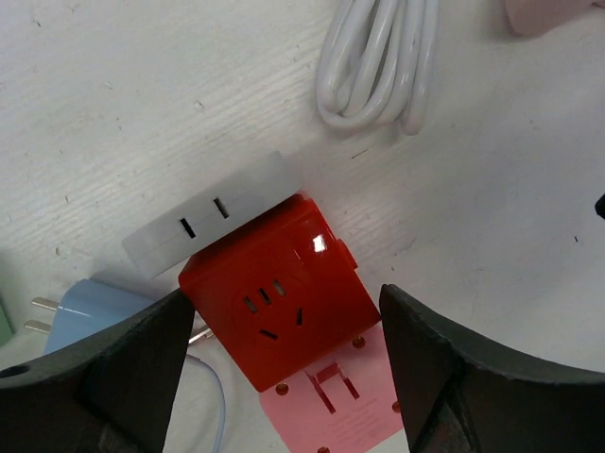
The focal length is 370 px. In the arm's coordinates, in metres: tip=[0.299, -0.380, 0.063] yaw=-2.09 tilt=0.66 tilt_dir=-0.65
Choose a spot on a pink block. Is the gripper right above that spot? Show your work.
Pink block: at (331, 406)
Going straight down, the gripper lands at: (288, 290)
Offset right in the image ≈ 0.019 m
Offset up in the image ≈ -0.056 m
Image right, in the arm's axes = (cos(yaw), sin(yaw)) = (cos(-2.09), sin(-2.09)) = (-0.496, -0.868)
Image up, in the arm's axes = (-sin(yaw), cos(yaw)) = (0.868, -0.496)
Move = offset right · image right + offset up · image up = 0.019 · (-0.496, -0.868) + (-0.056) · (0.868, -0.496) = (-0.058, 0.011) m
Target = tip + move = (0.299, -0.380) + (-0.058, 0.011) = (0.241, -0.369) m
Distance to move = √((-0.058)² + 0.011²) = 0.059 m
Lined up (within 0.02 m)? 0.059 ≥ 0.02, so no
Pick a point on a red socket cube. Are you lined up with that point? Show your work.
Red socket cube: at (274, 302)
Going straight down, the gripper lands at: (288, 290)
Offset right in the image ≈ -0.005 m
Offset up in the image ≈ -0.001 m
Image right, in the arm's axes = (cos(yaw), sin(yaw)) = (cos(-2.09), sin(-2.09)) = (-0.496, -0.868)
Image up, in the arm's axes = (-sin(yaw), cos(yaw)) = (0.868, -0.496)
Move = offset right · image right + offset up · image up = -0.005 · (-0.496, -0.868) + (-0.001) · (0.868, -0.496) = (0.002, 0.005) m
Target = tip + move = (0.299, -0.380) + (0.002, 0.005) = (0.301, -0.375) m
Distance to move = √(0.002² + 0.005²) = 0.005 m
Lined up (within 0.02 m)? 0.005 < 0.02, so yes
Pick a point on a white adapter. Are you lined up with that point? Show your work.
White adapter: at (213, 212)
Going straight down, the gripper lands at: (288, 290)
Offset right in the image ≈ -0.025 m
Offset up in the image ≈ 0.035 m
Image right, in the arm's axes = (cos(yaw), sin(yaw)) = (cos(-2.09), sin(-2.09)) = (-0.496, -0.868)
Image up, in the arm's axes = (-sin(yaw), cos(yaw)) = (0.868, -0.496)
Move = offset right · image right + offset up · image up = -0.025 · (-0.496, -0.868) + 0.035 · (0.868, -0.496) = (0.043, 0.004) m
Target = tip + move = (0.299, -0.380) + (0.043, 0.004) = (0.342, -0.376) m
Distance to move = √(0.043² + 0.004²) = 0.043 m
Lined up (within 0.02 m)? 0.043 ≥ 0.02, so no
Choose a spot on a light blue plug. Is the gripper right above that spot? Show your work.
Light blue plug: at (90, 302)
Going straight down, the gripper lands at: (288, 290)
Offset right in the image ≈ -0.088 m
Offset up in the image ≈ -0.012 m
Image right, in the arm's axes = (cos(yaw), sin(yaw)) = (cos(-2.09), sin(-2.09)) = (-0.496, -0.868)
Image up, in the arm's axes = (-sin(yaw), cos(yaw)) = (0.868, -0.496)
Move = offset right · image right + offset up · image up = -0.088 · (-0.496, -0.868) + (-0.012) · (0.868, -0.496) = (0.033, 0.082) m
Target = tip + move = (0.299, -0.380) + (0.033, 0.082) = (0.332, -0.298) m
Distance to move = √(0.033² + 0.082²) = 0.088 m
Lined up (within 0.02 m)? 0.088 ≥ 0.02, so no
